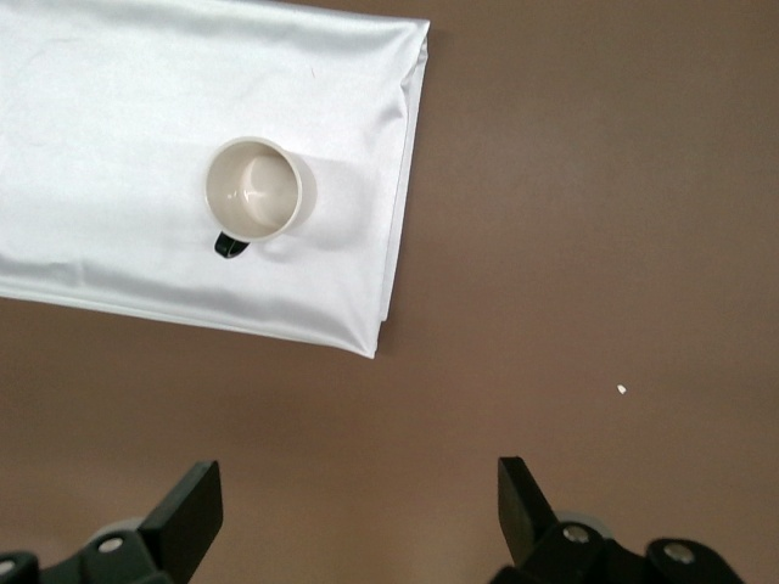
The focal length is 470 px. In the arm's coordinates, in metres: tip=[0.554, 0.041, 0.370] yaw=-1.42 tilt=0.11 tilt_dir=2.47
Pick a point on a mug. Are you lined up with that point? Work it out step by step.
Mug: pixel (255, 189)
Where the gripper would land: (406, 284)
Error right in the picture ~ -0.164 m
Error up in the picture ~ 0.106 m
Picture right, in the arm's axes = (cos(yaw), sin(yaw)) = (cos(-1.42), sin(-1.42)) = (0.150, -0.989)
Picture up, in the arm's axes = (-sin(yaw), cos(yaw)) = (0.989, 0.150)
Move = error right * picture right + error up * picture up = -0.164 * (0.150, -0.989) + 0.106 * (0.989, 0.150) = (0.080, 0.178) m
New position = tip + move = (0.554, 0.041) + (0.080, 0.178) = (0.634, 0.219) m
Length of the move = sqrt(0.080**2 + 0.178**2) = 0.195 m
Lined up (within 0.02 m)? 0.195 >= 0.02, so no
